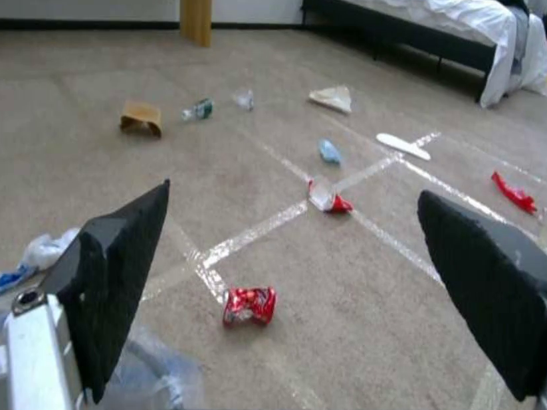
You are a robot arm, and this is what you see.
Of point (x=494, y=32) and point (x=26, y=141), the one nearer the lens is point (x=26, y=141).
The camera sees point (x=530, y=174) at a depth of 1.69 metres.
Point (x=329, y=253) has a depth from the camera of 0.95 metres.
Point (x=415, y=59) lies at roughly 3.62 metres from the camera.
Between point (x=187, y=45) and point (x=60, y=188), the object deeper in the scene is point (x=187, y=45).
